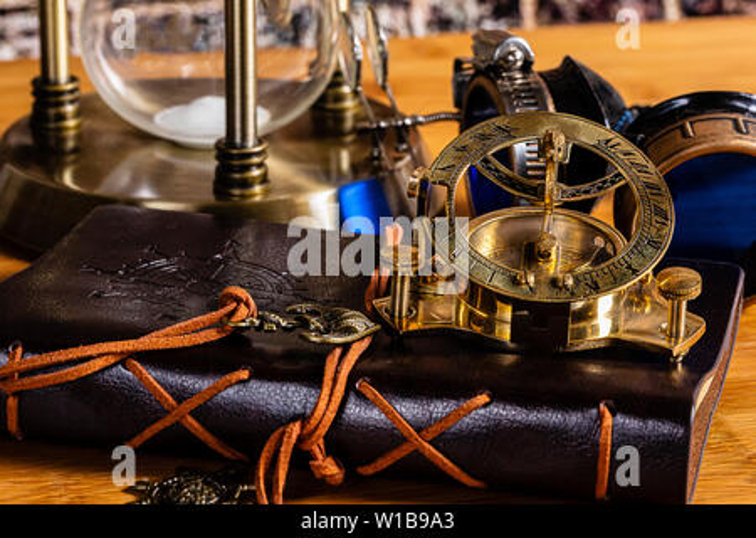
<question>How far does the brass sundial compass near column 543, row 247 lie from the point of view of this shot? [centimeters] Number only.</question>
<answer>60.8</answer>
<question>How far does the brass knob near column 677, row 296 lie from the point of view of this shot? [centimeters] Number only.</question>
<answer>59.2</answer>
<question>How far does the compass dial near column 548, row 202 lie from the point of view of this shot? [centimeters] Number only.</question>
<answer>61.7</answer>
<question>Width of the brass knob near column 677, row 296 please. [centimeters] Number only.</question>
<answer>1.2</answer>
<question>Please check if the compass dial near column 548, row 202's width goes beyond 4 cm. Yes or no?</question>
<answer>yes</answer>
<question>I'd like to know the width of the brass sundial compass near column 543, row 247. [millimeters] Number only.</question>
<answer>101</answer>
